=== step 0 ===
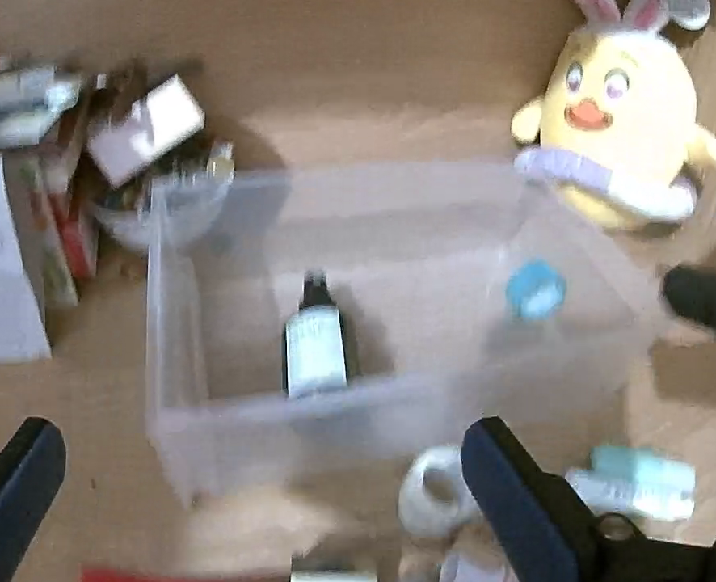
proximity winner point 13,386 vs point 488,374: Point 488,374
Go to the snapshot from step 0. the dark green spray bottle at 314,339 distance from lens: 240 millimetres
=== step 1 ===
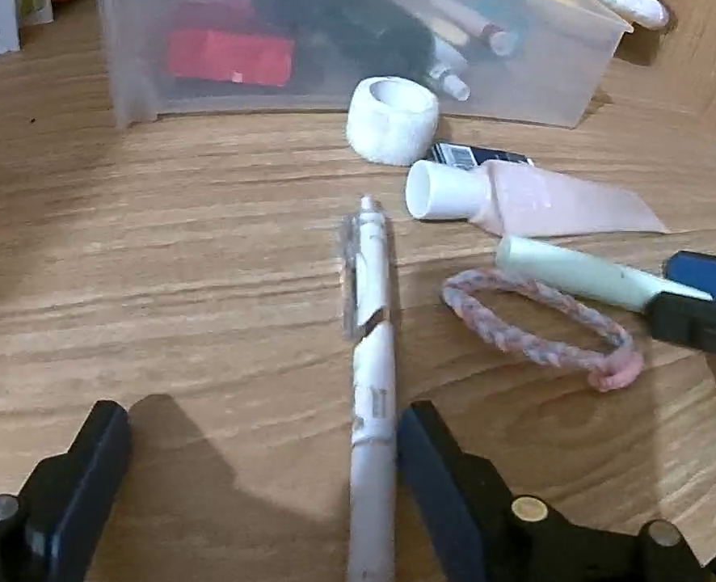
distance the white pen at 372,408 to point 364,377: 9 millimetres
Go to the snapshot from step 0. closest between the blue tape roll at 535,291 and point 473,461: Point 473,461
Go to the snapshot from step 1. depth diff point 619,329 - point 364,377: 28 millimetres
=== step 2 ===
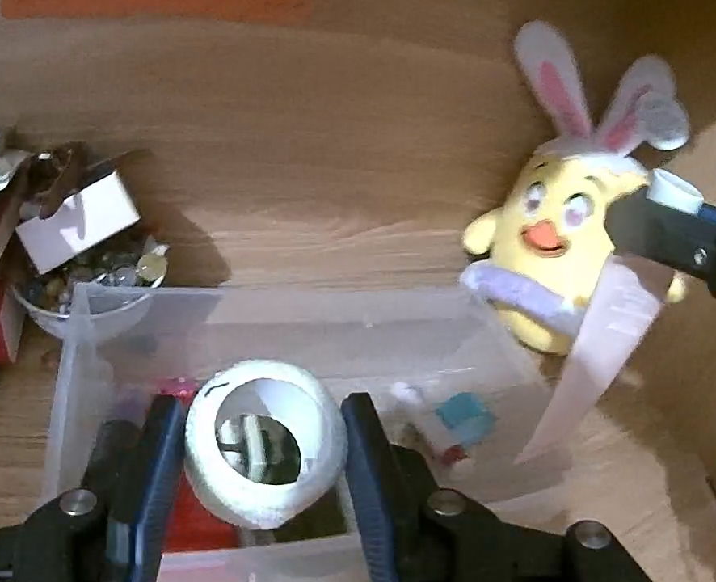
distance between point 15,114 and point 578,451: 468 millimetres
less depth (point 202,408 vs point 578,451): Point 202,408
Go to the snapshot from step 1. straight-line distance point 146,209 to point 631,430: 187 millimetres
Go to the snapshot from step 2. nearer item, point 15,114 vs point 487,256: Point 15,114
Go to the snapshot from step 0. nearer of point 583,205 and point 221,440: Point 221,440
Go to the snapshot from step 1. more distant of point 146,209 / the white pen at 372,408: Point 146,209
